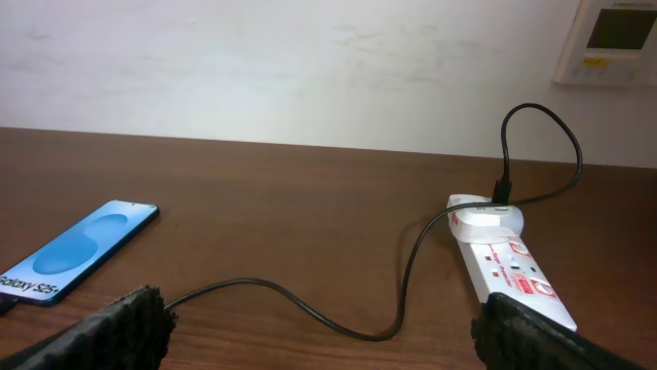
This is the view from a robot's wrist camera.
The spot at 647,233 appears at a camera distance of 42.4 cm.
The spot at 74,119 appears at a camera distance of 64.5 cm.
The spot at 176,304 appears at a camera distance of 29.9 cm.
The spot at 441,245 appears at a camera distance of 38.9 cm.
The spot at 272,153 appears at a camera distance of 59.8 cm.
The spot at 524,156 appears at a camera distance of 61.3 cm.
